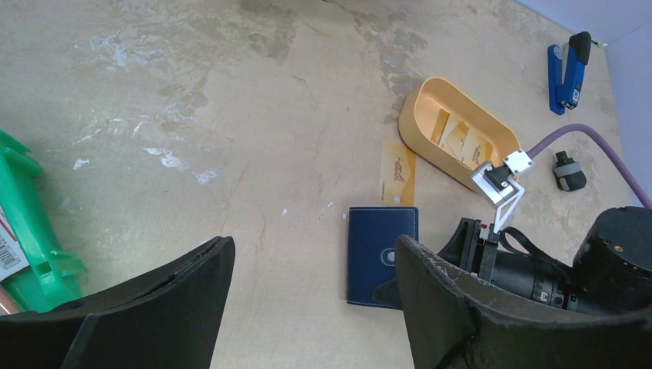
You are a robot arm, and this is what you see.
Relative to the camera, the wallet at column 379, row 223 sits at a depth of 35.7 centimetres.
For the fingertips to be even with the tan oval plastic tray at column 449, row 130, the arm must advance 29.8 centimetres.
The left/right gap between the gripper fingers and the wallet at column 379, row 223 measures 6.0 centimetres to the right.
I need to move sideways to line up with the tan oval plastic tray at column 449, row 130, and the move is 17.8 centimetres to the right.
